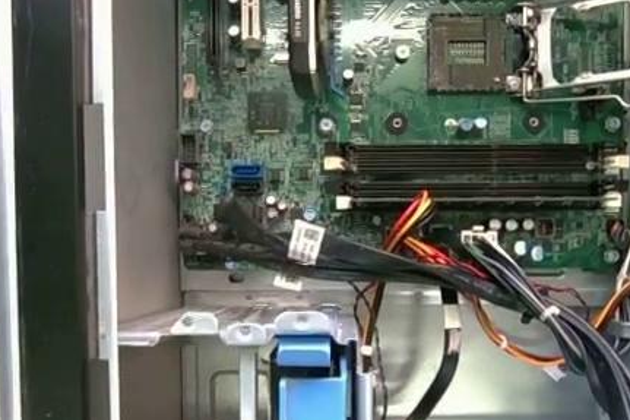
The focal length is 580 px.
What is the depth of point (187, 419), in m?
0.339
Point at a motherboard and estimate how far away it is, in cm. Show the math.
Position in the image: (448, 72)
Edge pixels: (180, 98), (613, 98)
Span in pixels = 613 - 180 = 433 px
Physical span ≈ 23.1 cm
Depth = focal length · physical span / span in pixels = 580 · 23.1 / 433 = 30.9 cm
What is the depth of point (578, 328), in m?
0.258
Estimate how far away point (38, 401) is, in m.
0.168
